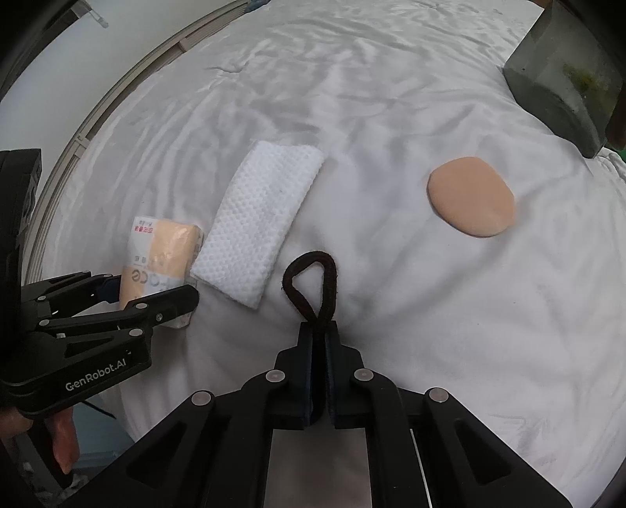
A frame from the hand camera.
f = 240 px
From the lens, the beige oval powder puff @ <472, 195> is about 4.5 in away.
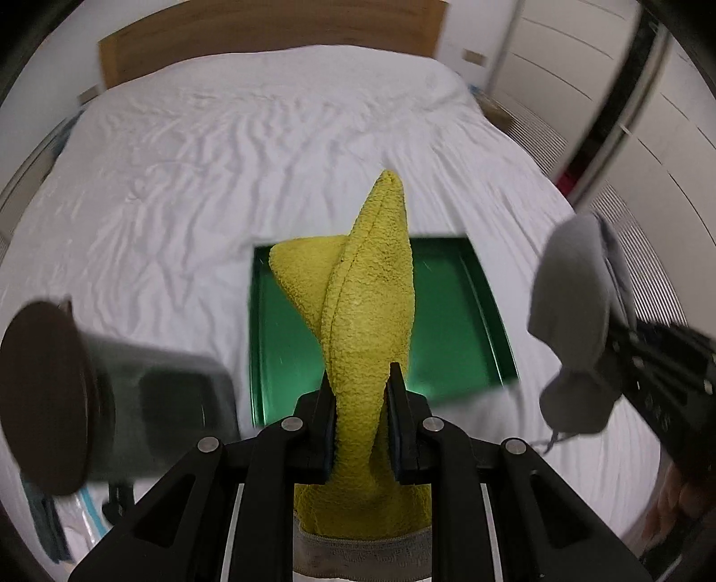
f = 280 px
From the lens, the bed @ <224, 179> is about 15.5 in away.
